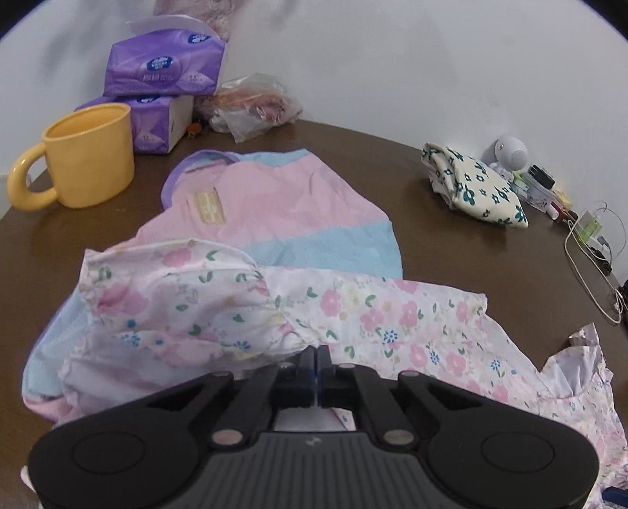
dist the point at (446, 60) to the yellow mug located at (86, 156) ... 596 mm
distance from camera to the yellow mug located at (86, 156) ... 176 mm
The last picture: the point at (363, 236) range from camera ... 250 mm
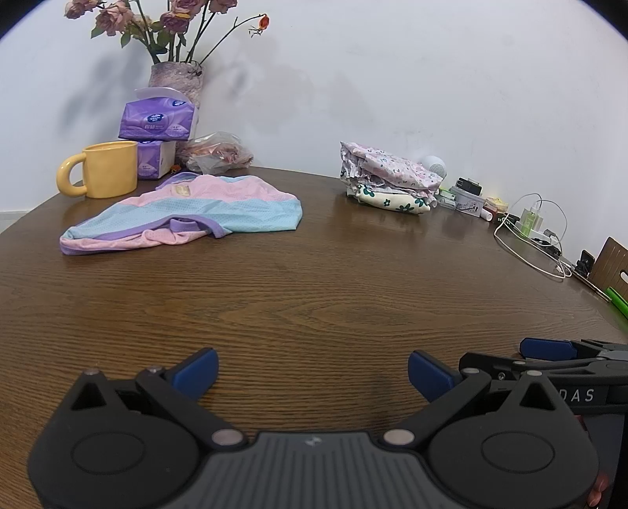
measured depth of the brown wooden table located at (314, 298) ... 235 mm
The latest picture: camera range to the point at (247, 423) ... 130 mm
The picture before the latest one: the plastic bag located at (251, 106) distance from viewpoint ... 346 mm
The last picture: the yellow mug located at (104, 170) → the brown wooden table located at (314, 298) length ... 362 mm
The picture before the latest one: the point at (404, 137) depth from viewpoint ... 529 mm
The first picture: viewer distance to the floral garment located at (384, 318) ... 189 mm
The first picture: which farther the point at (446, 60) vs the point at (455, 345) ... the point at (446, 60)
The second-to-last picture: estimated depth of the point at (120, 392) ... 105 mm
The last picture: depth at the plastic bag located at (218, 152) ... 519 mm
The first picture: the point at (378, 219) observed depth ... 273 mm
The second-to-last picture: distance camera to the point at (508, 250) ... 352 mm
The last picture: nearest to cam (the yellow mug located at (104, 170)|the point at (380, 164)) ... the yellow mug located at (104, 170)
